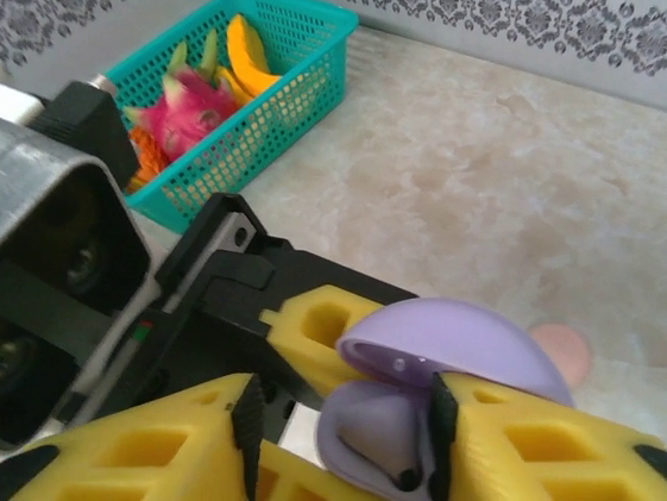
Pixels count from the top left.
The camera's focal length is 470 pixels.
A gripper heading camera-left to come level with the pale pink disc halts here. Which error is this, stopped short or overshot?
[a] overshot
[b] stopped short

a

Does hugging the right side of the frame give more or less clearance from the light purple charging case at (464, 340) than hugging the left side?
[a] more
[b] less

b

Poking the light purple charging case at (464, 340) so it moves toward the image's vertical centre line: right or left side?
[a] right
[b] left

a

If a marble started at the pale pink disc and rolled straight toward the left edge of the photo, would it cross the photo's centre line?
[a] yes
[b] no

a

